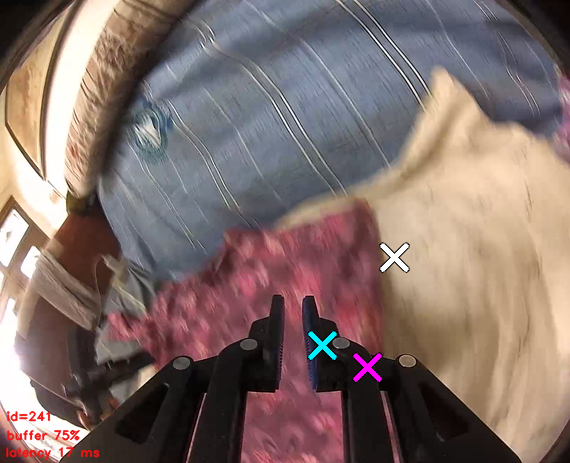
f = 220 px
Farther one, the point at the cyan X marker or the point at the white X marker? Of the point at the cyan X marker and the point at the white X marker, the one sitting further away is the point at the white X marker.
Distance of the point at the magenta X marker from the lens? The distance between the lens and the point at the magenta X marker is 6.2cm.
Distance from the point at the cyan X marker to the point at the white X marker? The Euclidean distance from the point at the white X marker to the point at the cyan X marker measures 12.4cm.
